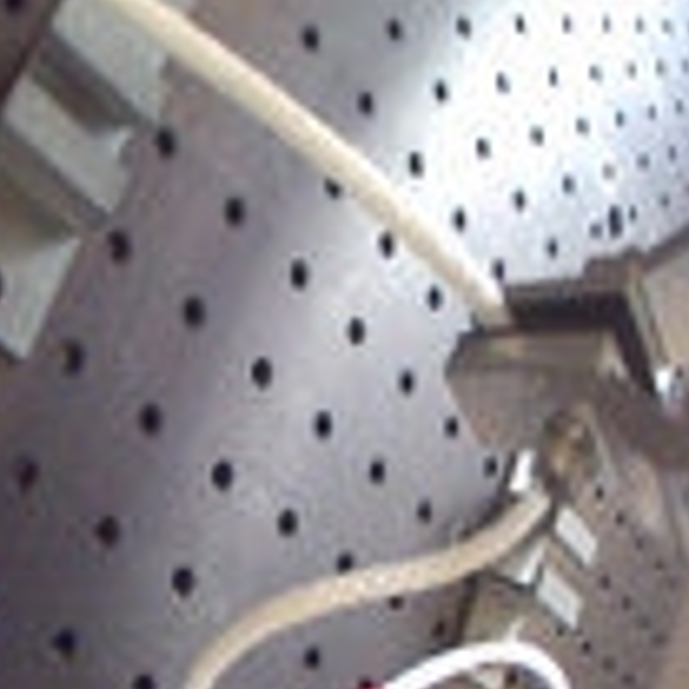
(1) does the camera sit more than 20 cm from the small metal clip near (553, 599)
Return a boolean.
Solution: true
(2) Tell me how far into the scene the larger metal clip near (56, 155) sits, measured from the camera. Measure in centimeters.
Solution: 13.5 cm
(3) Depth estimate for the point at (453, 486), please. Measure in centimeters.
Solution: 24.5 cm
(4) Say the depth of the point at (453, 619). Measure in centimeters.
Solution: 24.7 cm
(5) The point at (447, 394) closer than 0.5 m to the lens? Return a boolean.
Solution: true
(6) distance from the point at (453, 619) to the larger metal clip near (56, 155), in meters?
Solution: 0.184 m
